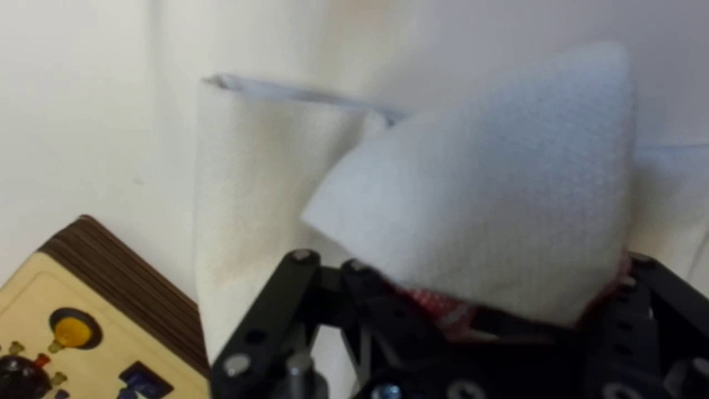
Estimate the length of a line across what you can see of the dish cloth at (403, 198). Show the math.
Actual span: about 18.5 cm
Endpoints: (194, 219), (686, 170)
Span in the image = sqrt((686 - 194)^2 + (219 - 170)^2) = 494 px
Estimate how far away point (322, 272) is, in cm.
13.3
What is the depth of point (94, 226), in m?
0.188
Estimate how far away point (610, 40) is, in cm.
13.1
